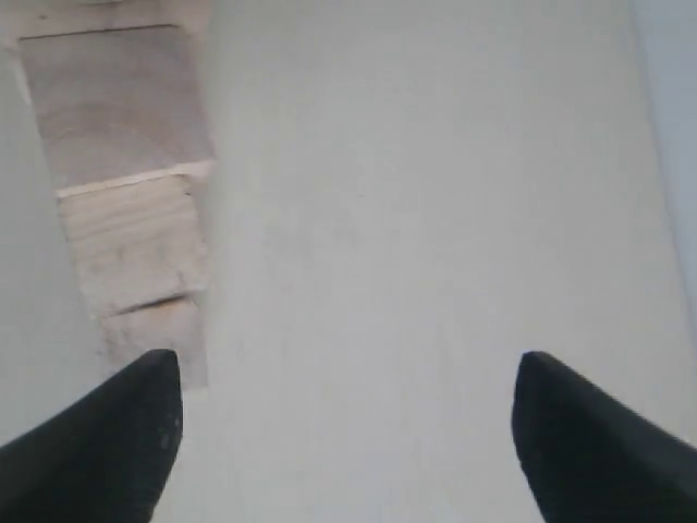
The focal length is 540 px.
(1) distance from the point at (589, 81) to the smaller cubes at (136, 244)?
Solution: 33.1 cm
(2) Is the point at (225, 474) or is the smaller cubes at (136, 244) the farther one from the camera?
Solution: The point at (225, 474)
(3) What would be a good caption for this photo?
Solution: Wooden blocks in a row on a pale surface, seen from a gripper.
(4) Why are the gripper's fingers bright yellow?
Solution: They aren't yellow; the gripper's fingers are black or very dark.
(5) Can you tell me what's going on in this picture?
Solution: A slanting row of pale wooden blocks sits on a plain light grey surface at the upper left, with two dark gripper fingers reaching in from the bottom corners.
